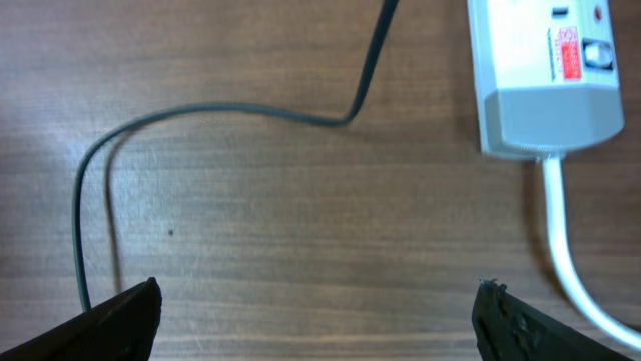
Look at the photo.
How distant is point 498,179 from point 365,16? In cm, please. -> Just about 12.5cm.
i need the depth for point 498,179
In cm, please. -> Roughly 18.1cm from the viewpoint.
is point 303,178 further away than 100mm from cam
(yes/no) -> yes
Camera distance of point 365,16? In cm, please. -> Looks like 20.0cm.
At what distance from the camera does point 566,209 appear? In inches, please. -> Approximately 6.9in.
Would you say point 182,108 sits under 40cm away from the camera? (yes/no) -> yes
